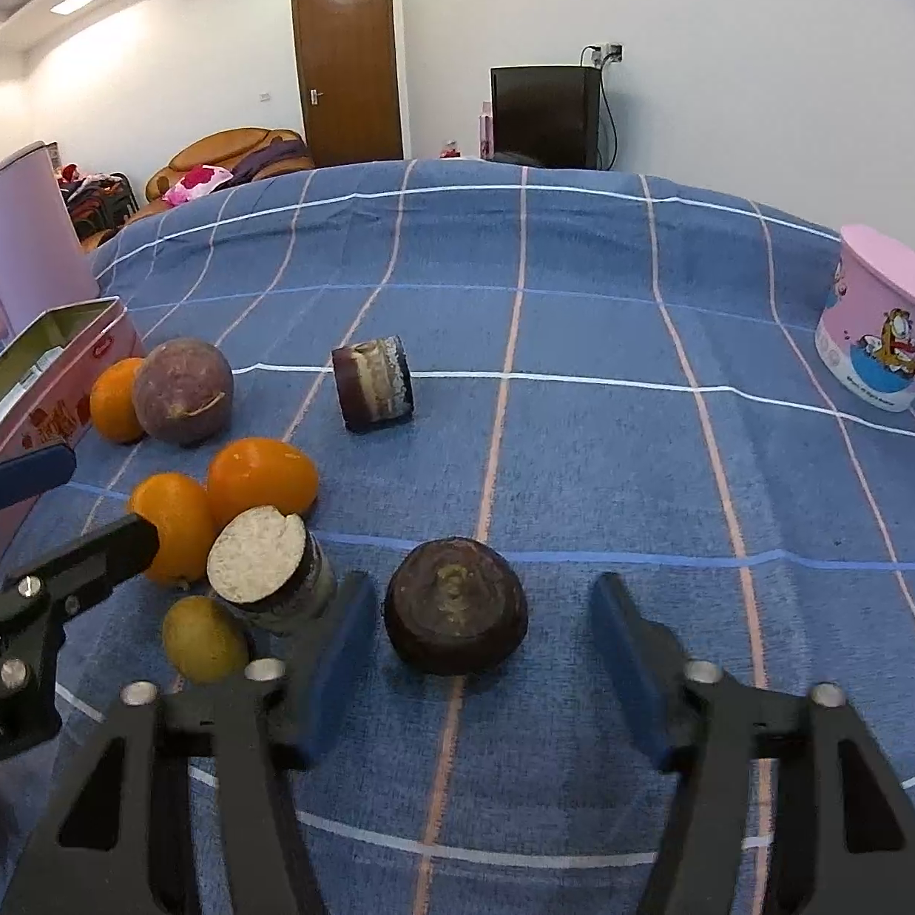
from the camera's view, the purple-brown fruit at [185, 379] is, relative to the blue checked cloth at [629, 402], on the left.
Taking the purple-brown fruit at [185, 379] as reference, the dark brown round fruit at [456, 609] appears on the right side in the photo.
Pushing the dark brown round fruit at [456, 609] to the blue checked cloth at [629, 402] moves it, in depth from the camera, farther
Toward the dark brown round fruit at [456, 609], the blue checked cloth at [629, 402] must move in the image in this vertical direction: down.
